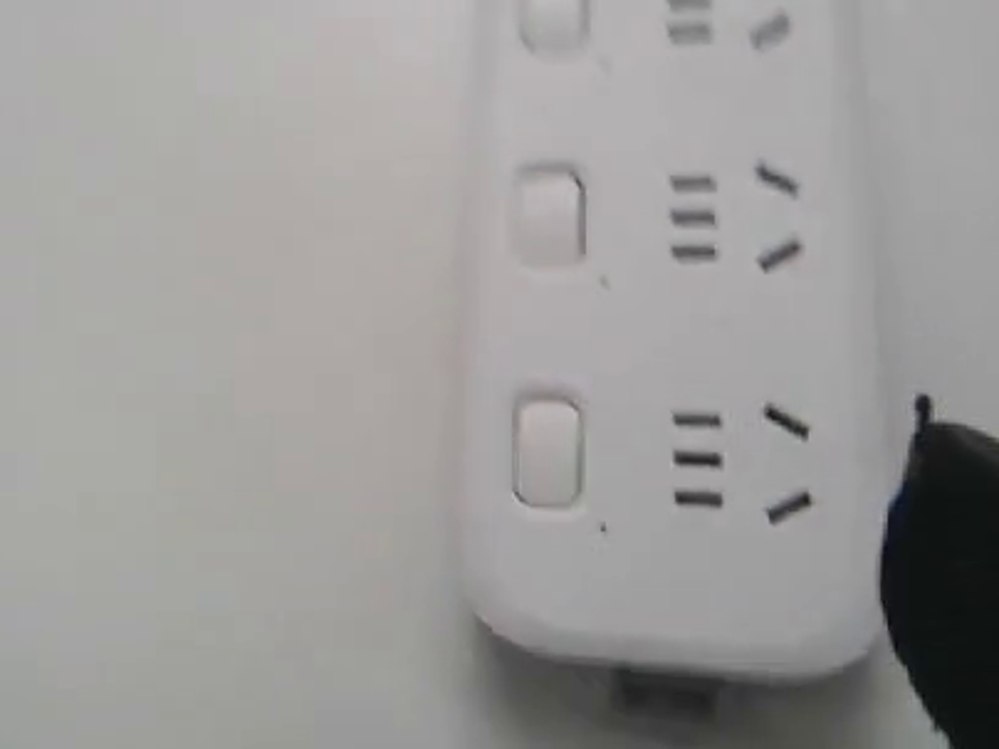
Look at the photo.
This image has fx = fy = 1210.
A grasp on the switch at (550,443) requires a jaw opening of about 1.1 centimeters.
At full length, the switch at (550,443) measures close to 1.8 centimeters.
